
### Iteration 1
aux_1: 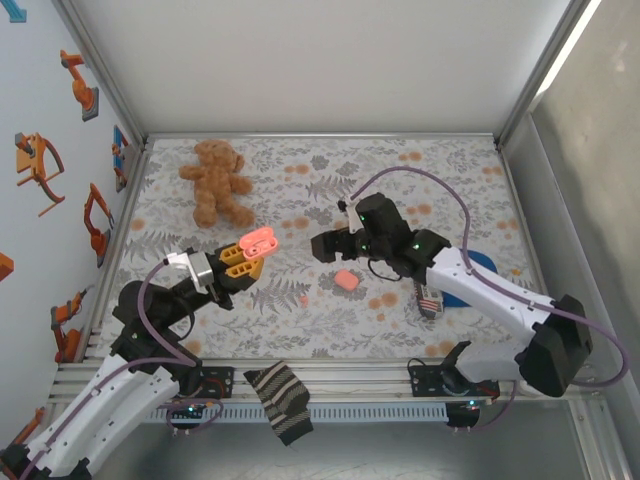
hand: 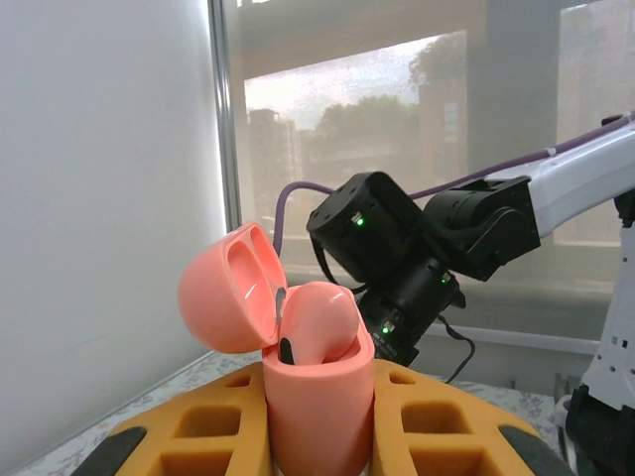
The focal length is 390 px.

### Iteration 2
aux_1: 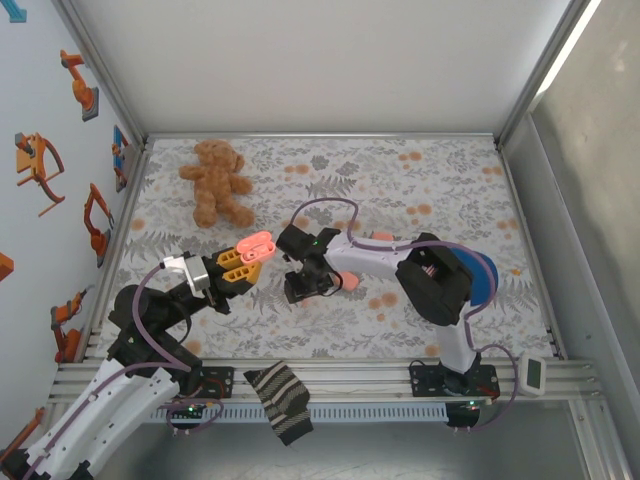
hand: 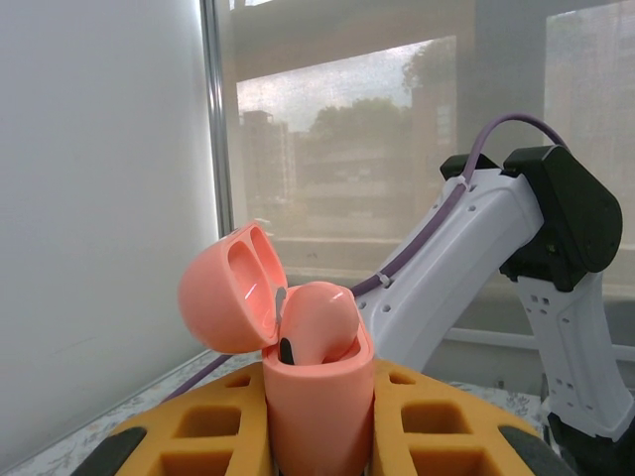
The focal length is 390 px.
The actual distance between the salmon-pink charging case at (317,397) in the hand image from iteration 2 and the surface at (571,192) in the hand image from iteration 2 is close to 11 in.
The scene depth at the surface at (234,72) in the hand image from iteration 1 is 39 in.
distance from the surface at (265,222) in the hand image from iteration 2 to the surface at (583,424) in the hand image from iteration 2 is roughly 31 in
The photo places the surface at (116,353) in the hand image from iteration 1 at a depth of 31 in.
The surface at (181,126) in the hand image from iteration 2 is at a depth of 36 in.
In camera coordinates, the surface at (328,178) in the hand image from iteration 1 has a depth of 36 in.
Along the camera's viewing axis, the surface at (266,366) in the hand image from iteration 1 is 3 in out.
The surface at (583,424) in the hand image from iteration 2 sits 15 in from the camera.
